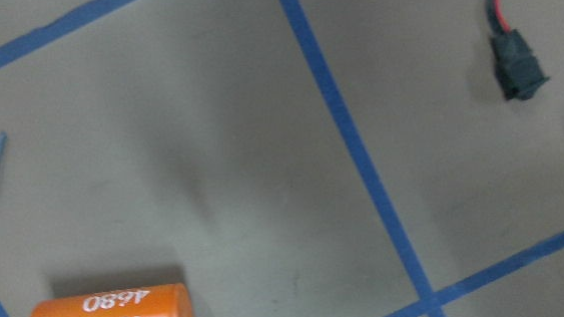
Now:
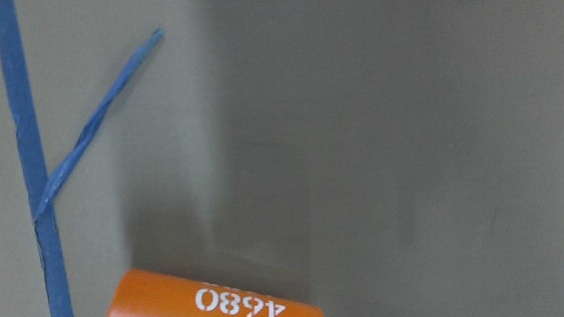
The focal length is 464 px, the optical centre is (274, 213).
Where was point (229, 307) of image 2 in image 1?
[108, 303]
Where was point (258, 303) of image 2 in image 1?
[129, 294]
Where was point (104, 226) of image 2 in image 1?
[22, 278]
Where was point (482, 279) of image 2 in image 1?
[302, 220]
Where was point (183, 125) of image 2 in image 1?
[46, 191]
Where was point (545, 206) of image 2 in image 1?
[325, 152]
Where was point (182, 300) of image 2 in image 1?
[75, 310]
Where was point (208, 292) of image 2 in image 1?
[93, 298]
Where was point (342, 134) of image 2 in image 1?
[156, 157]
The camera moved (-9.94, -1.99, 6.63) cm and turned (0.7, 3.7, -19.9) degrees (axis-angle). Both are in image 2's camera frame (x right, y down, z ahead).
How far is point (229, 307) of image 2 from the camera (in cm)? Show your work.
In image 1: (108, 303)
Lens distortion: small
Corrected for the turn = (108, 303) rotated by (-0.7, -3.7, 19.9) degrees = (51, 242)
Shift in x = 51 - 229 = -178 px
Pixels from centre = 51 - 274 = -223 px
Depth = (focal length * move right - pixels from centre * move ahead) / shift = (464 * (-9.94) - (-223) * 6.63) / (-178) = (-4612.16 - (-1478.49)) / (-178) = -3133.67 / (-178) = 17.6 cm
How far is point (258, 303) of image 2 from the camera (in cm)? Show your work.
In image 1: (129, 294)
Lens distortion: small
Corrected for the turn = (129, 294) rotated by (-0.7, -3.7, 19.9) degrees = (75, 241)
Shift in x = 75 - 258 = -183 px
Pixels from centre = 75 - 274 = -199 px
Depth = (focal length * move right - pixels from centre * move ahead) / shift = (464 * (-9.94) - (-199) * 6.63) / (-183) = (-4612.16 - (-1319.37)) / (-183) = -3292.79 / (-183) = 18.0 cm
